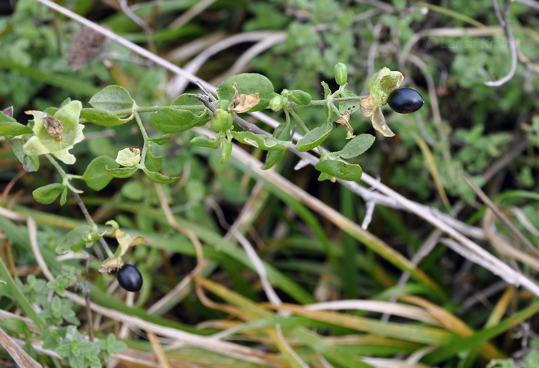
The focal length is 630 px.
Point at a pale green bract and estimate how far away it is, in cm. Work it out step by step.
Pixel: (380, 98)
Opposite edges: (374, 128), (386, 68)
Apparent size = √((386 − 374)² + (128 − 68)²) = 61 px
Real size ≈ 1.4 cm
Distance = focal length × real size / apparent size = 630 × 1.4 / 61 = 14.5 cm
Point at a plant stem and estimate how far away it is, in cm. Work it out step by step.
Pixel: (79, 203)
Opposite edges: (47, 153), (112, 256)
Apparent size = √((112 − 47)² + (256 − 153)²) = 122 px
Real size ≈ 3.1 cm
Distance = focal length × real size / apparent size = 630 × 3.1 / 122 = 16.0 cm
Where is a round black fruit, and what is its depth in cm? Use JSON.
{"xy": [405, 100], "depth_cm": 14.3}
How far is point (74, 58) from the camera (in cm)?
24.4
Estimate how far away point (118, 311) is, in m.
0.224
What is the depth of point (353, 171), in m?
0.149
